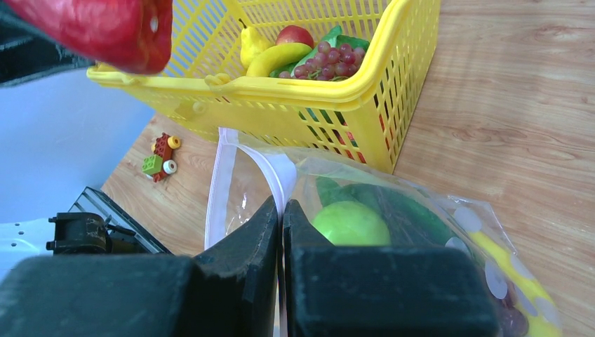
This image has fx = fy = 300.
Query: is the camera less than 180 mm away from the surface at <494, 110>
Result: nope
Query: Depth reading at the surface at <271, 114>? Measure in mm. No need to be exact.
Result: ~302 mm
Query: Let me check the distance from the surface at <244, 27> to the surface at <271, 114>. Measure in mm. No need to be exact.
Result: ~394 mm
